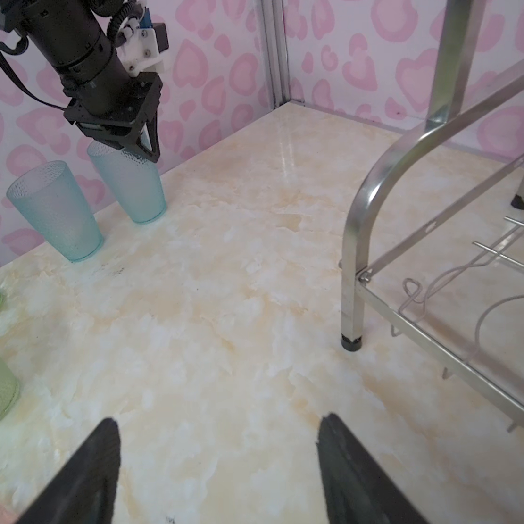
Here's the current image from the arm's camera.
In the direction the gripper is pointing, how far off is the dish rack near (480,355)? 11.5 cm
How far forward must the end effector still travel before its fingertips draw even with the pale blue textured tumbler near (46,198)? 30.7 cm
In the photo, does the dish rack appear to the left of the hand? no
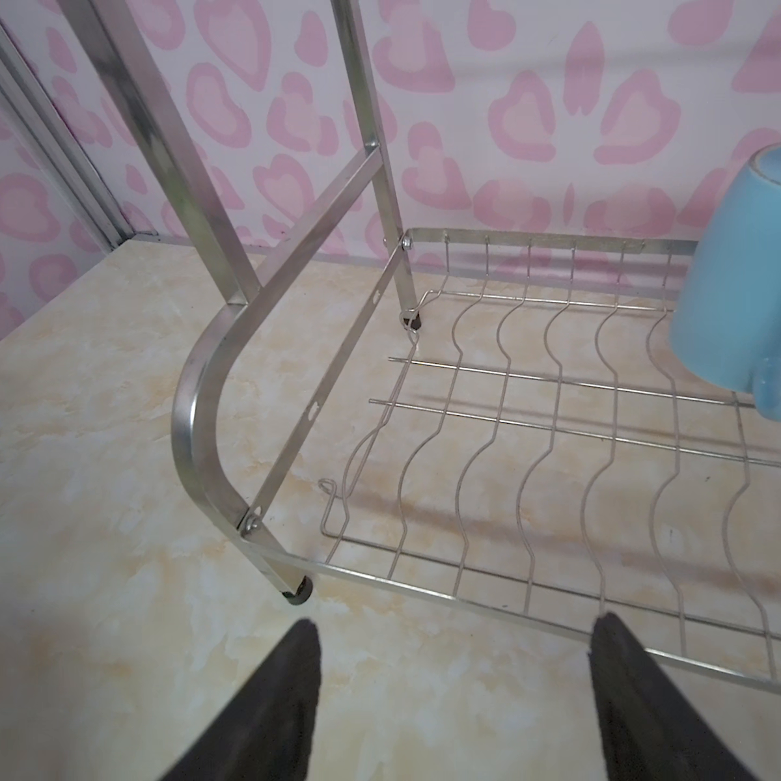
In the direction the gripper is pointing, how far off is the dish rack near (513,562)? 13.0 cm
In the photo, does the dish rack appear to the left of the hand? no
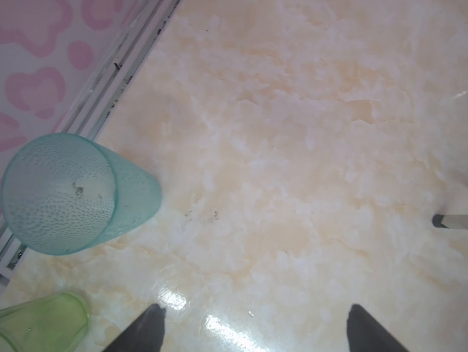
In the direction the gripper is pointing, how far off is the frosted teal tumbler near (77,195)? 7.3 cm
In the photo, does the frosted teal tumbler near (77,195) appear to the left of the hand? yes
